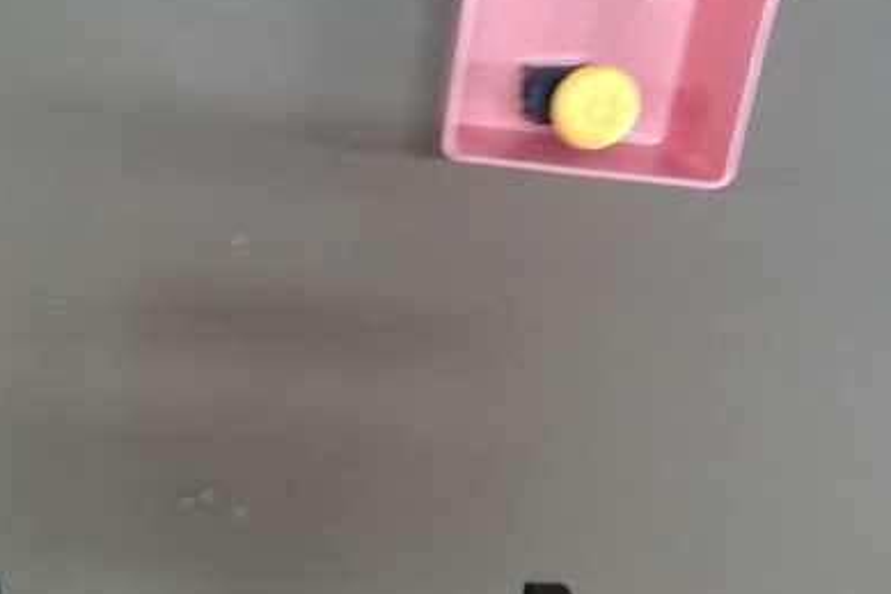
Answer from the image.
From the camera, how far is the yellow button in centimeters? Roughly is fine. 41 centimetres
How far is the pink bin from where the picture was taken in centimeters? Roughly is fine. 48 centimetres
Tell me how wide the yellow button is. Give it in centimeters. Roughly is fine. 4 centimetres
